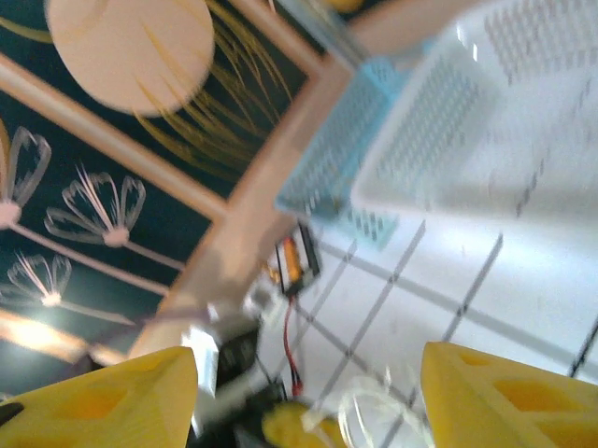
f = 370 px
### Identify whether the white perforated plastic basket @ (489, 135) is left or right of the gripper in the image.
Right

### the depth at the white perforated plastic basket, in inches? Round it.
17 inches

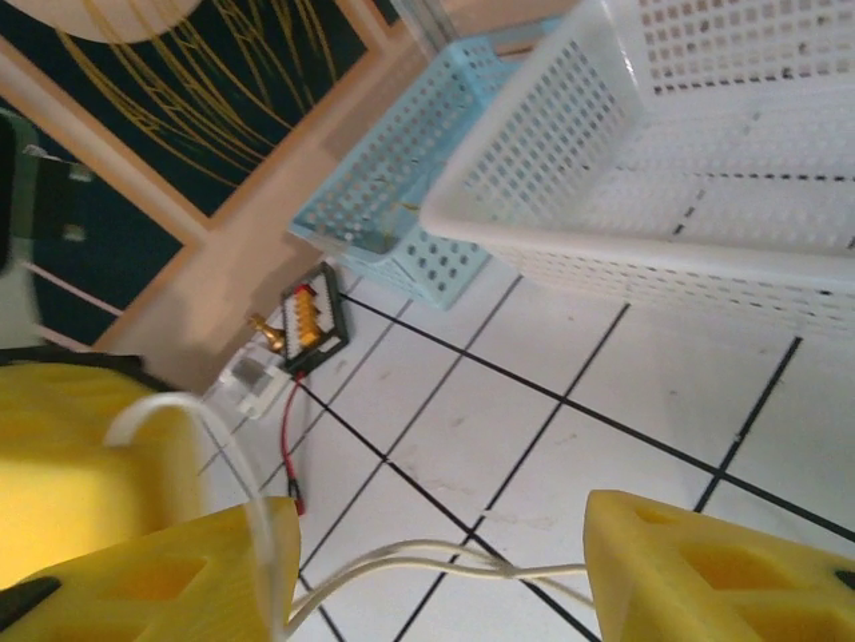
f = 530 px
### Identify whether the white basket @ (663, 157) is left or right of the gripper in the image.
Right

### the depth at the white basket, in inches? Round it.
16 inches

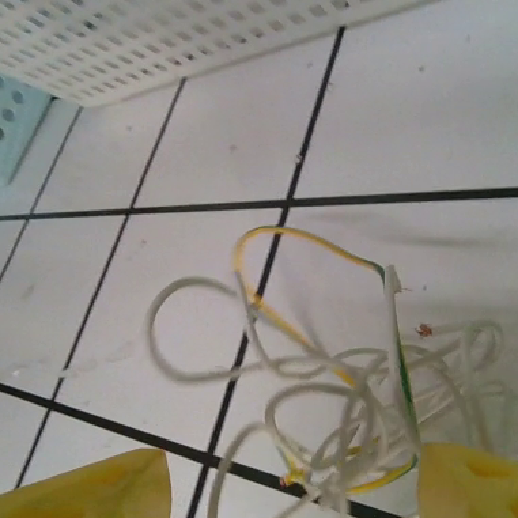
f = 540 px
### Identify whether the white basket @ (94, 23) is left or right of the gripper in the image.
Left

### the depth at the white basket, in inches? Round it.
9 inches

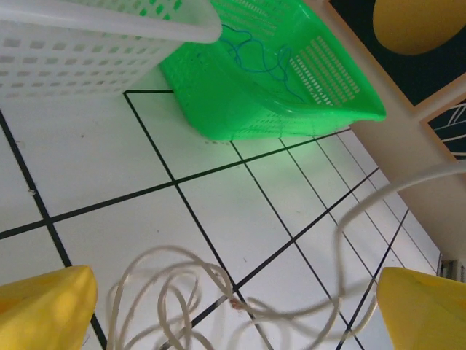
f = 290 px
### Identify whether the white basket @ (65, 47) is left or right of the gripper in the image.
Left

### the depth at the white basket @ (65, 47), in inches? Round it.
6 inches

